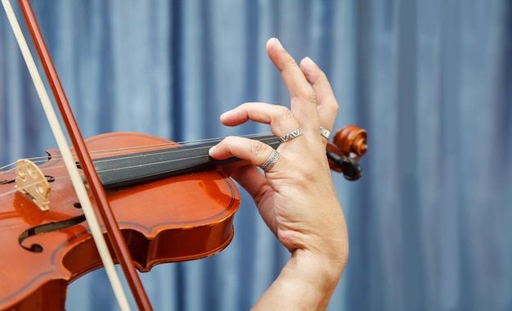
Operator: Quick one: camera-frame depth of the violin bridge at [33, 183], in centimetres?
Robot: About 48.2 centimetres
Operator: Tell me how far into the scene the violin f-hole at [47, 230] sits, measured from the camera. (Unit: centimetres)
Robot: About 46.5 centimetres
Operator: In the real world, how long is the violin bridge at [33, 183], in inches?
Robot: About 1.6 inches
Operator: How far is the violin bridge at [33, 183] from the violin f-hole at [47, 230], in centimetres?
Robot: About 3.8 centimetres
